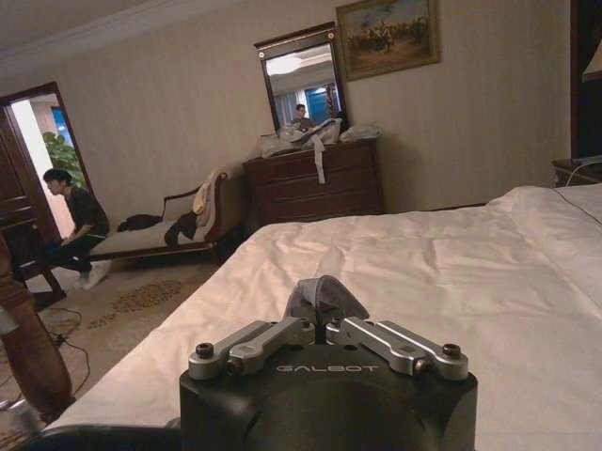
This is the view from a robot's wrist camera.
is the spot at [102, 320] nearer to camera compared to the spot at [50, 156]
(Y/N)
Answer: Y
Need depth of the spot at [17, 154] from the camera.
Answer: about 14.6 feet
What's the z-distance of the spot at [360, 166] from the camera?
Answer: about 10.1 feet
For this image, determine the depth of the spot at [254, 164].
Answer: about 10.8 feet
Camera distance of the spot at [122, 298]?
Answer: about 10.3 feet
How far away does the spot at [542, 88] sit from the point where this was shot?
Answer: about 10.0 feet
